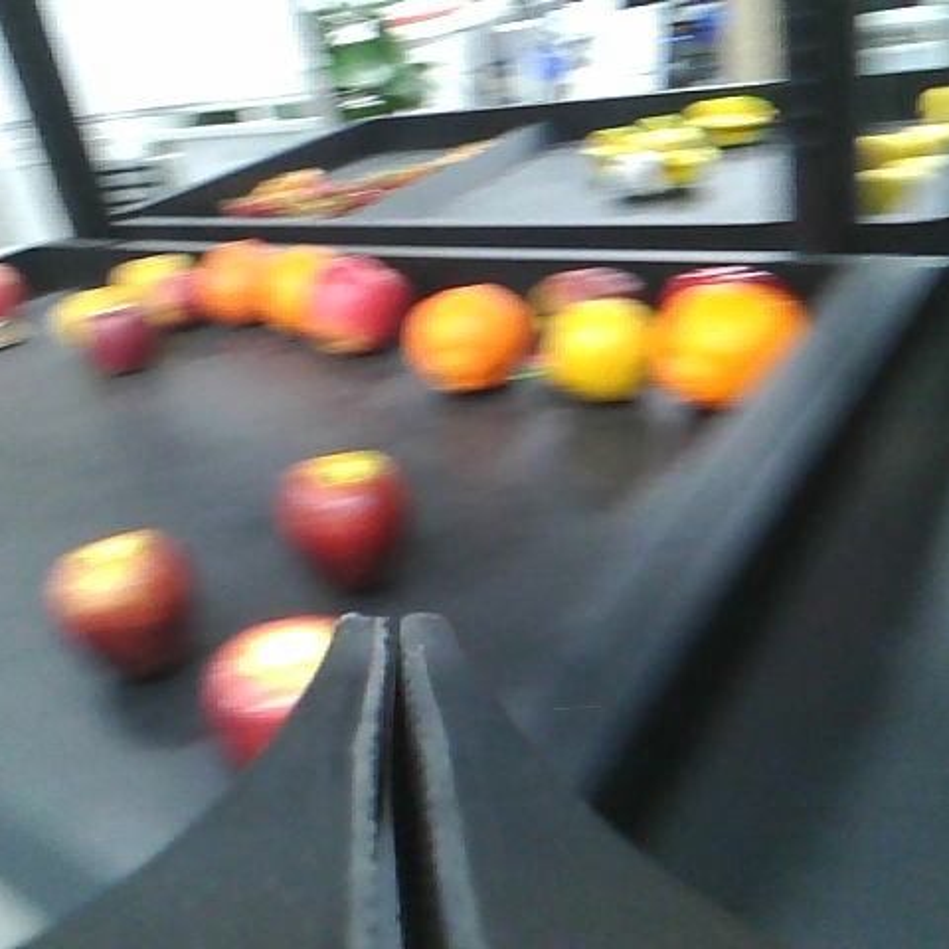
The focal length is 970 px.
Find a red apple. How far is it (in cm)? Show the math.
Position in the image: (121, 592)
Endpoints: (118, 534), (118, 671)
Size in pixels = 671 - 534 = 137 px
Physical size ≈ 7.5 cm
Depth = focal length × physical size / size in pixels = 970 × 7.5 / 137 = 53.1 cm
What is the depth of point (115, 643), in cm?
52.9
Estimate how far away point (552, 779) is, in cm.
8.1
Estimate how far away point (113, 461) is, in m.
0.860
